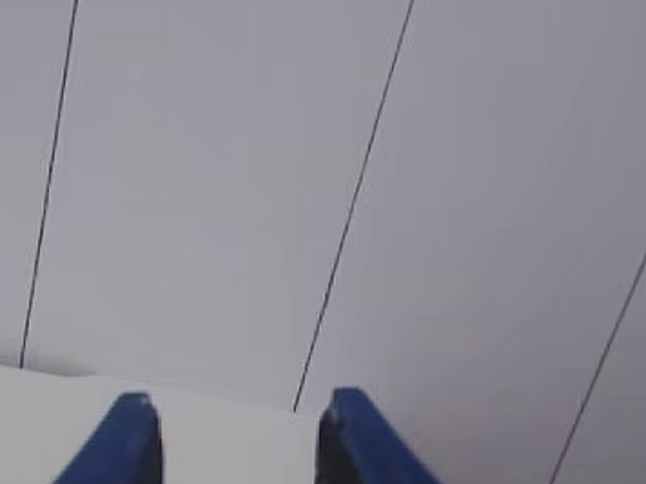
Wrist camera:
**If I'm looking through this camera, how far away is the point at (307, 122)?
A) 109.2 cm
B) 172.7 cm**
A) 109.2 cm

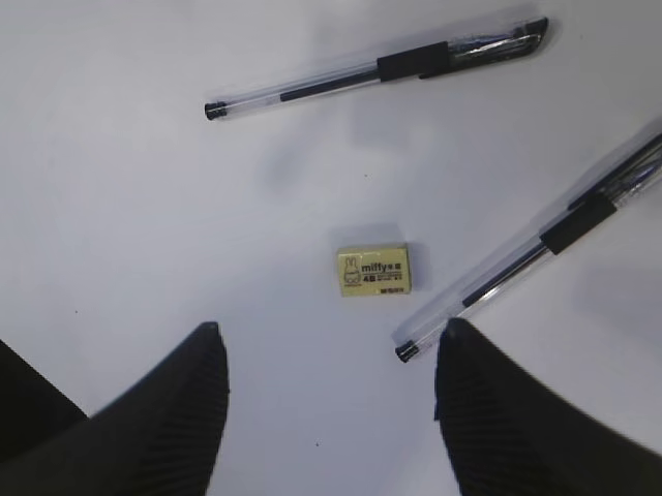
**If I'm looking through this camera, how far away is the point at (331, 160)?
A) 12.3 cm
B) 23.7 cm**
B) 23.7 cm

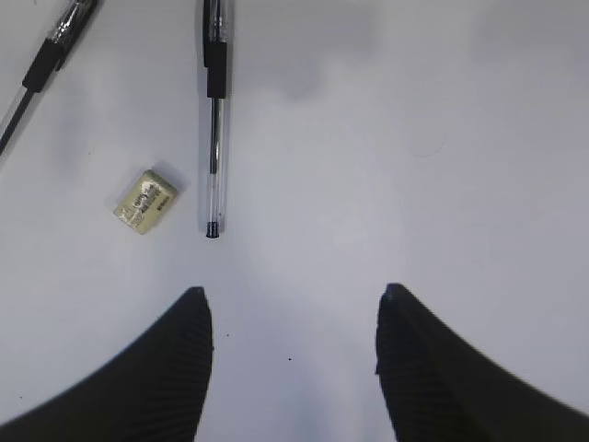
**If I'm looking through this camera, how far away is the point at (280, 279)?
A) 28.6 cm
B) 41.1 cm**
A) 28.6 cm

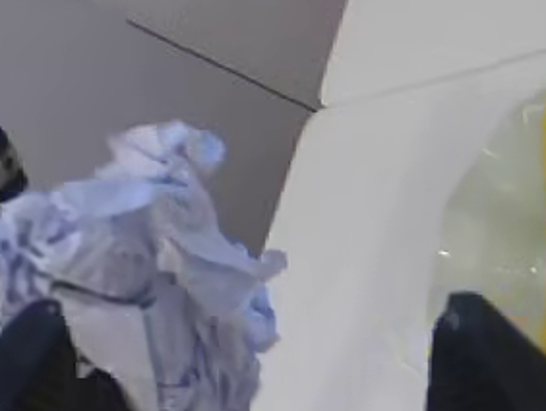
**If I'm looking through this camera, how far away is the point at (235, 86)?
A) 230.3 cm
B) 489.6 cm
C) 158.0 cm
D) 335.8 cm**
C) 158.0 cm

